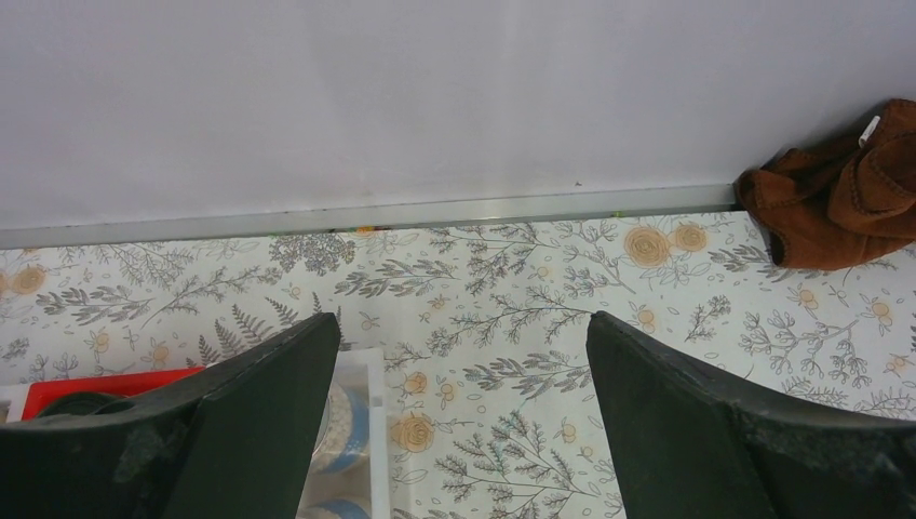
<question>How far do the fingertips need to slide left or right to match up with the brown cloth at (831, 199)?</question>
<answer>right: 30.0 centimeters</answer>
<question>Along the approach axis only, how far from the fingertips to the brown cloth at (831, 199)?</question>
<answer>20.0 centimeters</answer>
